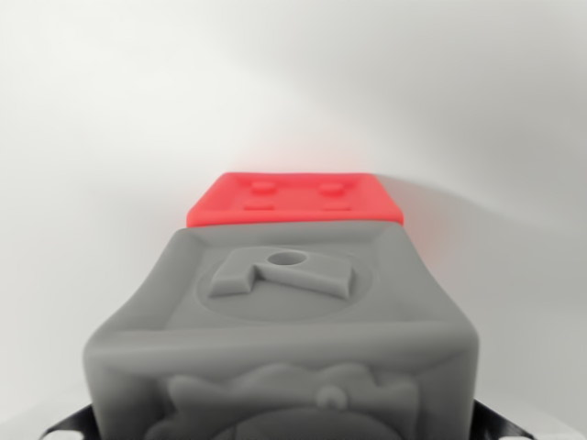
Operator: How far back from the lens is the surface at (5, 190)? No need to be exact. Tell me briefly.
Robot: Looks like 169 mm.
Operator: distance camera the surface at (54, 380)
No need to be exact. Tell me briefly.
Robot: Depth: 191 mm.
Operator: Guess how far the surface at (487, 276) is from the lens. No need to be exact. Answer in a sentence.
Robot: That's 176 mm.
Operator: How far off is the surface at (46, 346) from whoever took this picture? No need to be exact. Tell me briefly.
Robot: Roughly 186 mm from the viewpoint.
